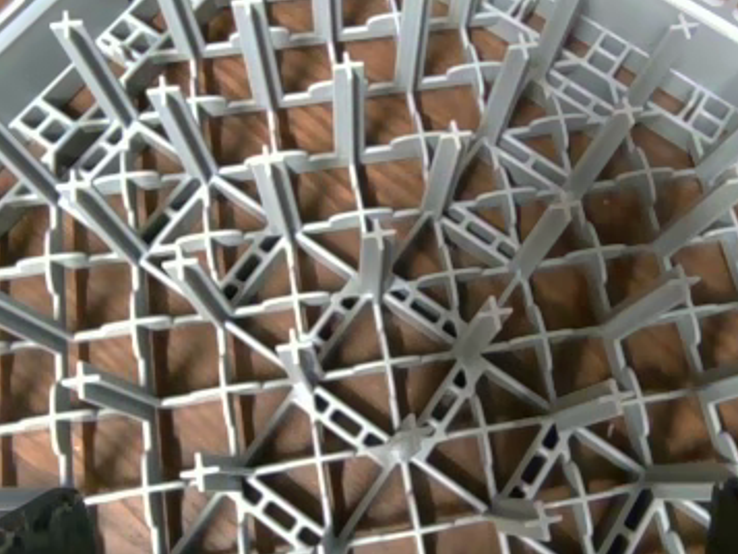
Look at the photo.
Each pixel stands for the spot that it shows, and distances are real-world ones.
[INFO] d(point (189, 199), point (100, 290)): 0.065 m
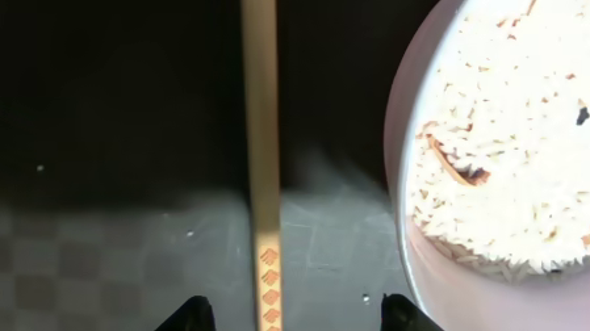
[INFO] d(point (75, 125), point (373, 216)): 0.088 m
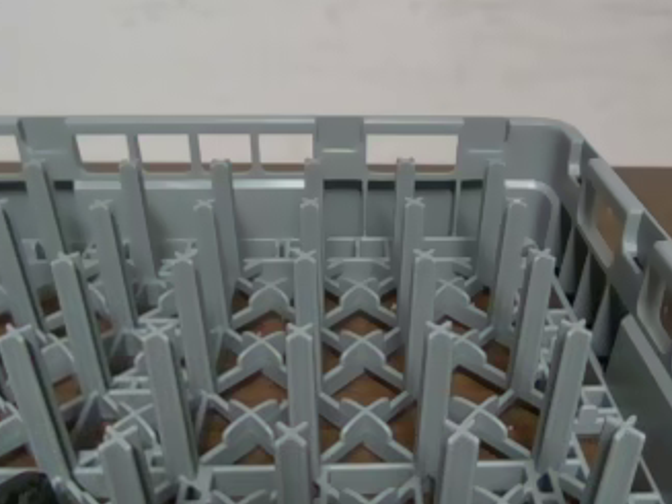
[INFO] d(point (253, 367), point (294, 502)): 0.143 m
